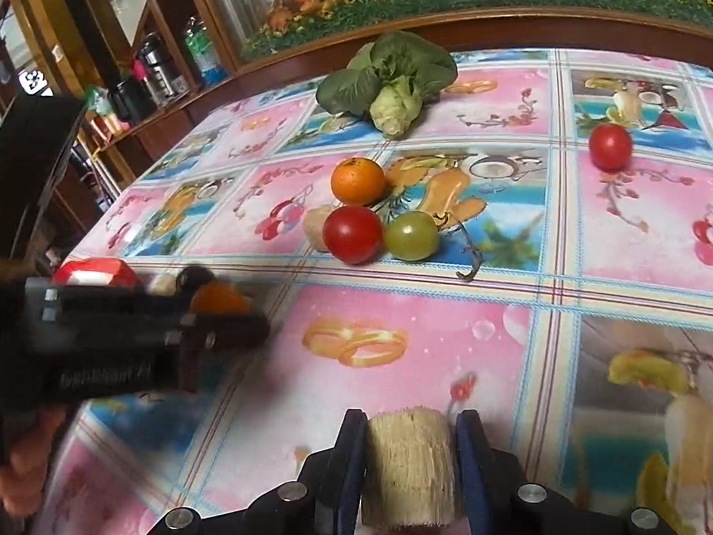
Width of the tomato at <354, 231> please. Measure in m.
0.031 meters
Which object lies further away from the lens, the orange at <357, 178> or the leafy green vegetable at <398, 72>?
The leafy green vegetable
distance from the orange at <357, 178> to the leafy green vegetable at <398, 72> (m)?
0.144 meters
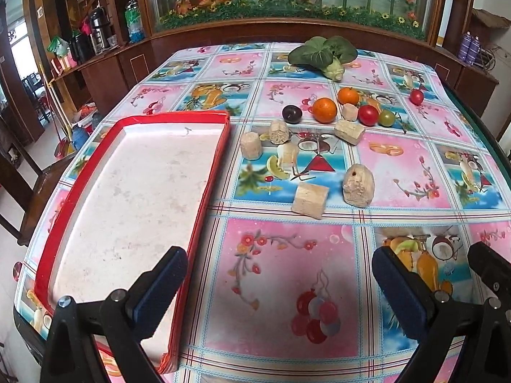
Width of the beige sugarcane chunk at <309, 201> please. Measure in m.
0.028 meters
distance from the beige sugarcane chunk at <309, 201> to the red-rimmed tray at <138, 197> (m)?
0.189 meters
